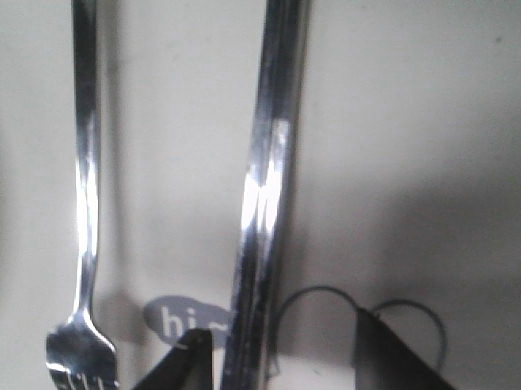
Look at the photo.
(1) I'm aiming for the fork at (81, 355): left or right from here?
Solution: left
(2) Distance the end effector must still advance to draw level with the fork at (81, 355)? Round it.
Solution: roughly 1 inch
